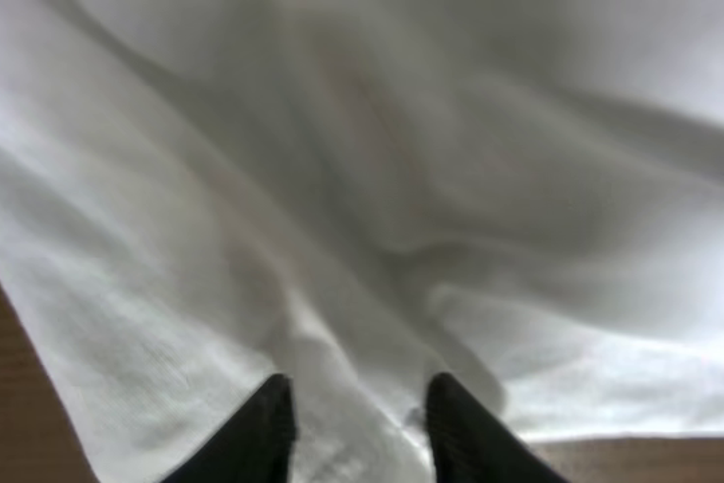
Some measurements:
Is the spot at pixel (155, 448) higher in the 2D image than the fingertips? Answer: no
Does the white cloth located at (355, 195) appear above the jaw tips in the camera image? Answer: yes
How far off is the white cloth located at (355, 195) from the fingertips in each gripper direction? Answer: left 0.0 centimeters, up 3.8 centimeters, forward 2.4 centimeters
